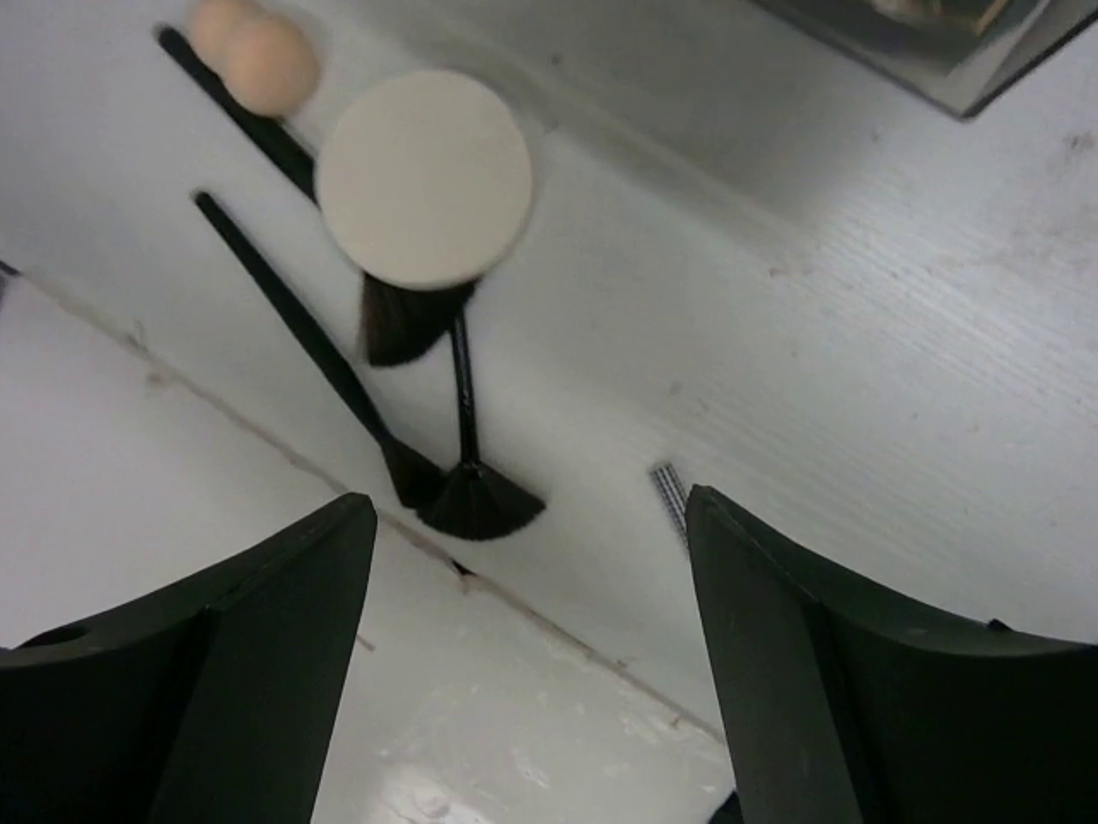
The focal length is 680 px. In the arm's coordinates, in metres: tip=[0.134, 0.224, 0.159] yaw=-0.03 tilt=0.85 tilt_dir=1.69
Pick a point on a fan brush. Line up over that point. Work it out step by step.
Fan brush: pixel (479, 500)
Spot straight below the gripper: (599, 449)
Error right in the picture: about -0.052 m
Error up in the picture: about -0.022 m
Picture right, in the arm's axes = (cos(yaw), sin(yaw)) = (cos(-0.03), sin(-0.03)) = (1.000, -0.030)
Picture up, in the arm's axes = (-sin(yaw), cos(yaw)) = (0.030, 1.000)
Move = error right * picture right + error up * picture up = -0.052 * (1.000, -0.030) + (-0.022) * (0.030, 1.000) = (-0.053, -0.020) m
New position = tip + move = (0.134, 0.224) + (-0.053, -0.020) = (0.081, 0.204) m
Length of the move = sqrt((-0.053)^2 + (-0.020)^2) = 0.057 m
Lined up already (within 0.02 m)? 0.057 >= 0.02, so no
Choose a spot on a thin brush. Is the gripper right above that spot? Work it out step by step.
Thin brush: pixel (294, 309)
Spot straight below the gripper: (599, 449)
Error right in the picture: about -0.135 m
Error up in the picture: about 0.063 m
Picture right, in the arm's axes = (cos(yaw), sin(yaw)) = (cos(-0.03), sin(-0.03)) = (1.000, -0.030)
Picture up, in the arm's axes = (-sin(yaw), cos(yaw)) = (0.030, 1.000)
Move = error right * picture right + error up * picture up = -0.135 * (1.000, -0.030) + 0.063 * (0.030, 1.000) = (-0.133, 0.067) m
New position = tip + move = (0.134, 0.224) + (-0.133, 0.067) = (0.001, 0.291) m
Length of the move = sqrt((-0.133)^2 + 0.067^2) = 0.149 m
Lined up (within 0.02 m)? 0.149 >= 0.02, so no
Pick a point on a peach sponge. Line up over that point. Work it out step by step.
Peach sponge: pixel (258, 55)
Spot straight below the gripper: (599, 449)
Error right in the picture: about -0.128 m
Error up in the picture: about 0.159 m
Picture right, in the arm's axes = (cos(yaw), sin(yaw)) = (cos(-0.03), sin(-0.03)) = (1.000, -0.030)
Picture up, in the arm's axes = (-sin(yaw), cos(yaw)) = (0.030, 1.000)
Move = error right * picture right + error up * picture up = -0.128 * (1.000, -0.030) + 0.159 * (0.030, 1.000) = (-0.123, 0.163) m
New position = tip + move = (0.134, 0.224) + (-0.123, 0.163) = (0.011, 0.387) m
Length of the move = sqrt((-0.123)^2 + 0.163^2) = 0.204 m
Lined up already (within 0.02 m)? 0.204 >= 0.02, so no
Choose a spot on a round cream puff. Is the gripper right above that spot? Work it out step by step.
Round cream puff: pixel (424, 177)
Spot straight below the gripper: (599, 449)
Error right in the picture: about -0.066 m
Error up in the picture: about 0.111 m
Picture right, in the arm's axes = (cos(yaw), sin(yaw)) = (cos(-0.03), sin(-0.03)) = (1.000, -0.030)
Picture up, in the arm's axes = (-sin(yaw), cos(yaw)) = (0.030, 1.000)
Move = error right * picture right + error up * picture up = -0.066 * (1.000, -0.030) + 0.111 * (0.030, 1.000) = (-0.063, 0.113) m
New position = tip + move = (0.134, 0.224) + (-0.063, 0.113) = (0.071, 0.337) m
Length of the move = sqrt((-0.063)^2 + 0.113^2) = 0.129 m
Lined up (within 0.02 m)? 0.129 >= 0.02, so no
